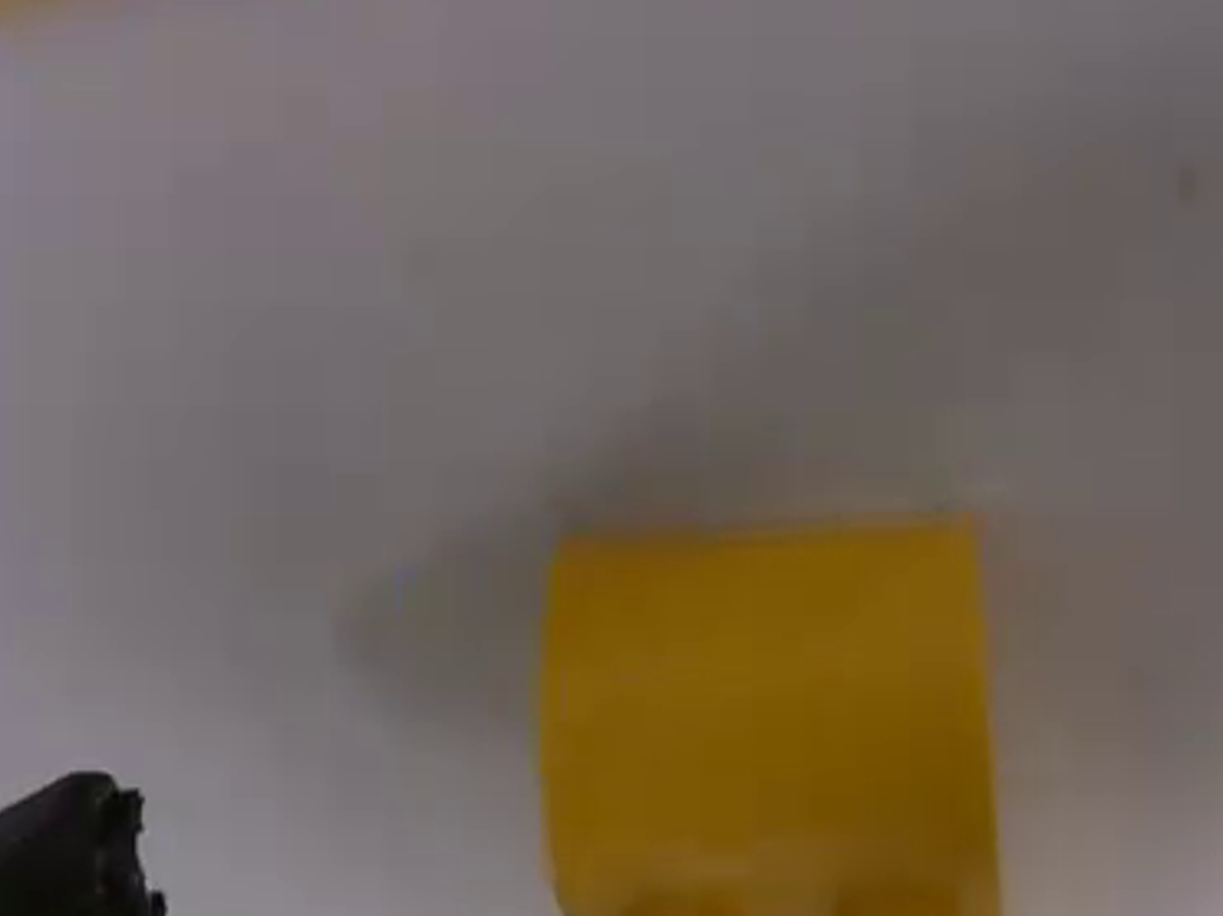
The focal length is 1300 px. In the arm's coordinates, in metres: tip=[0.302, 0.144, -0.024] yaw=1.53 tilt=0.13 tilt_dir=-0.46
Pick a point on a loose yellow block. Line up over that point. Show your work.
Loose yellow block: at (782, 815)
Where the gripper would land: (765, 841)
Error right in the image ~ 0.002 m
Error up in the image ~ 0.011 m
Image right, in the arm's axes = (cos(yaw), sin(yaw)) = (cos(1.53), sin(1.53)) = (0.041, 0.999)
Image up, in the arm's axes = (-sin(yaw), cos(yaw)) = (-0.999, 0.041)
Move = error right * image right + error up * image up = 0.002 * (0.041, 0.999) + 0.011 * (-0.999, 0.041) = (-0.011, 0.002) m
New position = tip + move = (0.302, 0.144) + (-0.011, 0.002) = (0.291, 0.146) m
Length of the move = sqrt((-0.011)**2 + 0.002**2) = 0.011 m
Lined up to begin with (within 0.02 m)? 0.011 < 0.02, so yes
